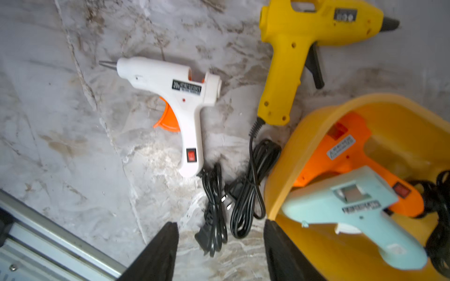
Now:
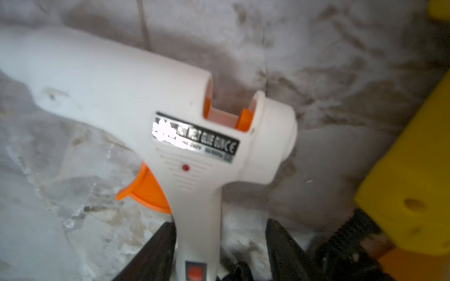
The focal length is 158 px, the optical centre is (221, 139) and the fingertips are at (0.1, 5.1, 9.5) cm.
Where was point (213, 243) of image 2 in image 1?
[198, 140]
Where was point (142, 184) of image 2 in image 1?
[165, 117]
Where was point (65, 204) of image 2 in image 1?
[125, 147]
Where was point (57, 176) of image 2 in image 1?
[122, 131]
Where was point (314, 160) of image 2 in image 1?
[239, 103]
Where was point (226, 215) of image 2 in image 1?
[206, 138]
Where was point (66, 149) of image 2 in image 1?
[128, 115]
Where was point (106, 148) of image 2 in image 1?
[147, 111]
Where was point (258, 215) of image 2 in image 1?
[221, 137]
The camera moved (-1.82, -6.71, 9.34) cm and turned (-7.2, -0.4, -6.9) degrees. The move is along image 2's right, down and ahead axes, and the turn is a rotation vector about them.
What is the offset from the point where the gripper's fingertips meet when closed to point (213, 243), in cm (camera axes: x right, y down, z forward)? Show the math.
Same point in image 1: (198, 140)
Lens distortion: small
Corrected for the turn = (198, 140) rotated by (7.2, 0.4, 6.9) degrees = (200, 117)
Parallax in y = 117 - 243 = -126 px
Pixels from centre = 117 - 139 = -22 px
Depth = (focal length * move down - pixels from centre * move ahead) / parallax = (158 * (-6.71) - (-22) * 9.34) / (-126) = (-1060.18 - (-205.48)) / (-126) = -854.7 / (-126) = 6.8 cm
Right of the camera ~ -0.4 cm
Down from the camera ~ 4.2 cm
From the fingertips = (right, down, depth) - fingertips = (-0.4, 4.2, 6.8) - (0.1, 5.1, 9.5) = (-0.5, -0.9, -2.7) cm
Between the fingers? no
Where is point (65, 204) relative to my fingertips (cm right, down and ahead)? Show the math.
Same point in image 1: (125, 147)
Lens distortion: small
Corrected for the turn = (125, 147) rotated by (7.2, 0.4, 6.9) degrees = (127, 116)
Parallax in y = 116 - 204 = -88 px
Pixels from centre = 116 - 139 = -23 px
Depth = (focal length * move down - pixels from centre * move ahead) / parallax = (158 * (-6.71) - (-23) * 9.34) / (-88) = (-1060.18 - (-214.82)) / (-88) = -845.36 / (-88) = 9.6 cm
Right of the camera ~ -9.5 cm
Down from the camera ~ 3.7 cm
From the fingertips = (right, down, depth) - fingertips = (-9.5, 3.7, 9.6) - (0.1, 5.1, 9.5) = (-9.6, -1.4, 0.1) cm
Between the fingers? no
